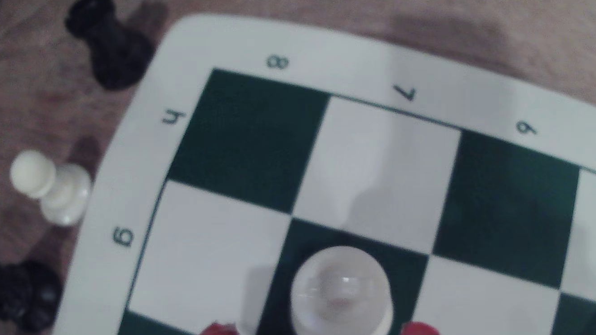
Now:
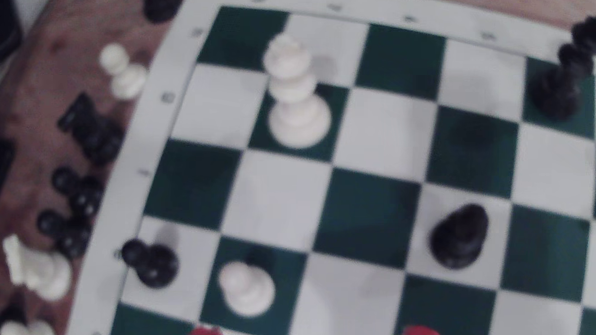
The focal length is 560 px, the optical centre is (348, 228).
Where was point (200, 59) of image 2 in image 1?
[175, 170]
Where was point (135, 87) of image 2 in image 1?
[74, 208]
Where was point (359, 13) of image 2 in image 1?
[444, 108]
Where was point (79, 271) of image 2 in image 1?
out of view
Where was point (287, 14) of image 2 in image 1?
[323, 95]
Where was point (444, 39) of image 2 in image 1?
[573, 170]
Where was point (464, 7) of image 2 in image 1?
out of view
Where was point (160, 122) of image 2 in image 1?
[113, 279]
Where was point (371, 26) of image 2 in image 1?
[464, 135]
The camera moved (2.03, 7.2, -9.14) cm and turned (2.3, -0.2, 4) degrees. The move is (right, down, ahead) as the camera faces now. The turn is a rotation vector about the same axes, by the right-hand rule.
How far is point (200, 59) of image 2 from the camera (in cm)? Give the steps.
Same point in image 1: (175, 170)
Lens distortion: too large to triangulate
Depth by eye ≈ 24.1 cm
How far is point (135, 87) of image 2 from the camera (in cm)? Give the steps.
Same point in image 1: (74, 208)
Lens distortion: too large to triangulate
Depth by eye ≈ 23.4 cm
